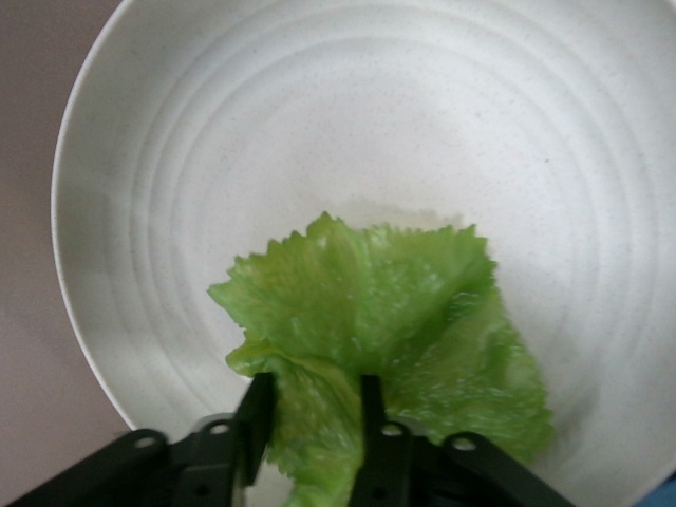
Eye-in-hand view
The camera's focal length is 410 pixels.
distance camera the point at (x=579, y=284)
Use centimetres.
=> approximately 14 centimetres
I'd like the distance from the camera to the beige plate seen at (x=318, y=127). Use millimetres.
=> approximately 141 millimetres
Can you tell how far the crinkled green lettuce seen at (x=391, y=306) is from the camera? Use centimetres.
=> approximately 13 centimetres
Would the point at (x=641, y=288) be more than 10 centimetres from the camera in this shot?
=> yes
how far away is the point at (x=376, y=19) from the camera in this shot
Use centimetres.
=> approximately 12 centimetres
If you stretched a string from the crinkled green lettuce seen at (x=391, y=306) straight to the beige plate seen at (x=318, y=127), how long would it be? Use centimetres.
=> approximately 7 centimetres
